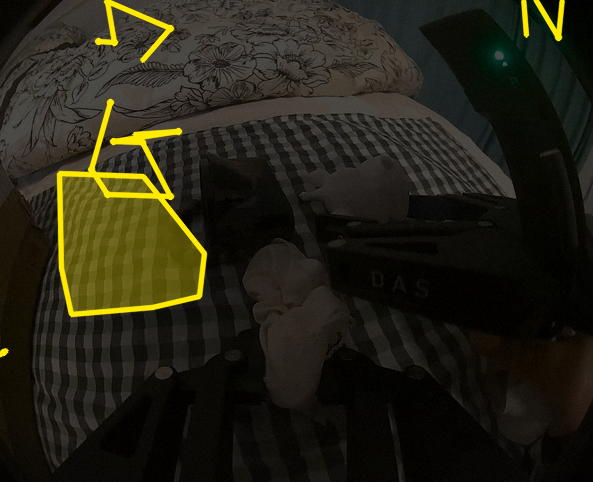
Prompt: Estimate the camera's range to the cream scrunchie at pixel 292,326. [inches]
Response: Relative to the camera, the cream scrunchie at pixel 292,326 sits at a depth of 3.3 in.

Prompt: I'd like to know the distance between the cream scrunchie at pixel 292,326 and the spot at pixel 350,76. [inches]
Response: The segment joining the cream scrunchie at pixel 292,326 and the spot at pixel 350,76 has a length of 16.7 in.

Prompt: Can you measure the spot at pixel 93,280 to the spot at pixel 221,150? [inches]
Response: The straight-line distance between the spot at pixel 93,280 and the spot at pixel 221,150 is 6.7 in.

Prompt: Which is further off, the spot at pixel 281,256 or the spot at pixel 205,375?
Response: Of the spot at pixel 281,256 and the spot at pixel 205,375, the one with the larger depth is the spot at pixel 281,256.

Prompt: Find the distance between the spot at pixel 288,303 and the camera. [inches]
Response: The spot at pixel 288,303 is at a depth of 4.0 in.

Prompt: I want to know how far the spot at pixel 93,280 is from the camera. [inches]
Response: The spot at pixel 93,280 is at a depth of 4.8 in.

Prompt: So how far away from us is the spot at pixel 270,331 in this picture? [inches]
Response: The spot at pixel 270,331 is at a depth of 3.4 in.

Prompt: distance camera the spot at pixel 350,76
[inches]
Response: Seen from the camera, the spot at pixel 350,76 lies at a depth of 12.0 in.

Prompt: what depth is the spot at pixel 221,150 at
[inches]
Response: Looking through the camera, the spot at pixel 221,150 is about 8.2 in away.

